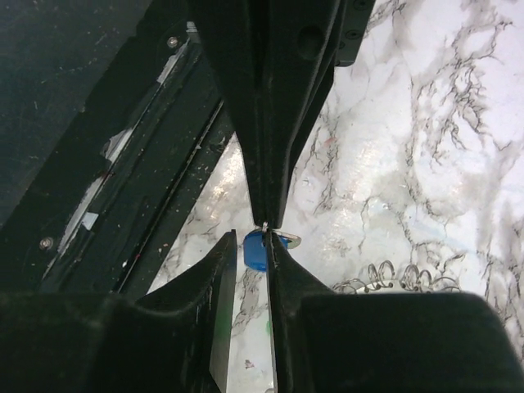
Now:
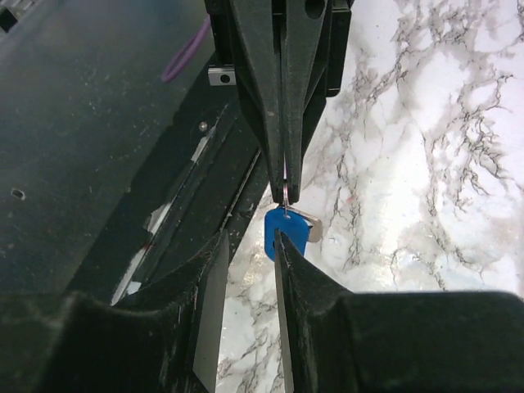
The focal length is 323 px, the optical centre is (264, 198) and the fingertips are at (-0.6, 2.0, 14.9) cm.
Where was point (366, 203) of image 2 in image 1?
[344, 147]
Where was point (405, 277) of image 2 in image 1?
[374, 225]
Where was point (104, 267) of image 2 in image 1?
[55, 195]
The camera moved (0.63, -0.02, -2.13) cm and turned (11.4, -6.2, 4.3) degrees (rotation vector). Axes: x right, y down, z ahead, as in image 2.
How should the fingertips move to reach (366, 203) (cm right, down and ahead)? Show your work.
In image 1: (344, 147)
Lens distortion: small
Without the rotation = (344, 147) rotated by (-11.4, 6.2, -4.3) degrees = (379, 204)
Shift in x = 379 − 366 = 13 px
Pixels from centre = 379 − 264 = 115 px
Depth = (focal length × move right − pixels from centre × move ahead) / shift = (323 × 0.63 − 115 × (-2.13)) / 13 = (203.49 − (-244.95)) / 13 = 448.44 / 13 = 34.5 cm
Right of the camera = (x − centre x) × depth / focal length = (366 − 264) × 34.5 / 323 = 10.9 cm
Down from the camera = (y − centre y) × depth / focal length = (203 − 198) × 34.5 / 323 = 0.5 cm
Offset = (right, down, depth) − fingertips = (10.9, 0.5, 34.5) − (-0.6, 2.0, 14.9) = (11.5, -1.5, 19.6) cm
Would the fingertips close on that exact spot? no
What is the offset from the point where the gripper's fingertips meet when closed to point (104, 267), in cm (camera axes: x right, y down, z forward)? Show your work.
In image 1: (55, 195)
Lens distortion: small
Without the rotation = (55, 195) rotated by (-11.4, 6.2, -4.3) degrees = (100, 272)
Shift in y = 272 − 267 = 5 px, too small to triangulate
Estimated depth ≈ 33.9 cm
Right of the camera ≈ -17.0 cm
Down from the camera ≈ 7.3 cm
Offset = (right, down, depth) − fingertips = (-17.0, 7.3, 33.9) − (-0.6, 2.0, 14.9) = (-16.4, 5.3, 19.0) cm
Would the fingertips close on that exact spot? no
